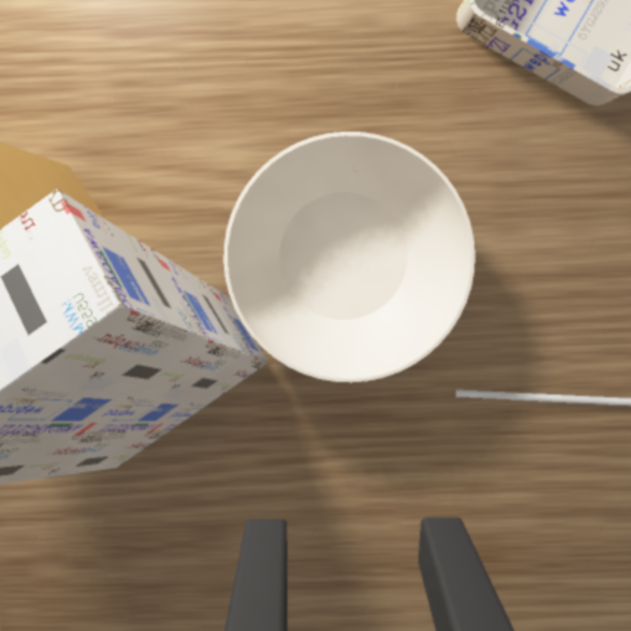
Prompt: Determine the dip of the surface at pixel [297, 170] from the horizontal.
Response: 55°

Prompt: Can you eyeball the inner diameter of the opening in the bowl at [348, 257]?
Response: 127 millimetres

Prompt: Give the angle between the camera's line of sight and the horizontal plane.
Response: 84°

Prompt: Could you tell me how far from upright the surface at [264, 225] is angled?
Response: 45°

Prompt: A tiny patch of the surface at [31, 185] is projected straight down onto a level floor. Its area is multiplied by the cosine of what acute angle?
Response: 90°

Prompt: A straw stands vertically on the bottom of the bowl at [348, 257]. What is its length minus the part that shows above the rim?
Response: 42 millimetres

